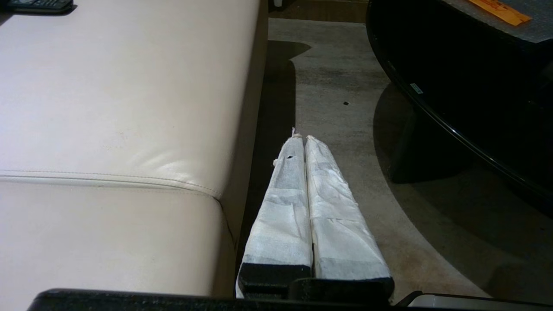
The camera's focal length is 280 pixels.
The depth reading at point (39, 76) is 444 millimetres.
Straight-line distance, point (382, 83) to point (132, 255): 1073 millimetres.
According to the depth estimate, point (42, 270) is 275 millimetres from the camera.
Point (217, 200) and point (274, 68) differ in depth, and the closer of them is point (217, 200).
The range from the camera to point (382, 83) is 1099 millimetres.
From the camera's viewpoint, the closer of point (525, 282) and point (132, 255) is point (132, 255).
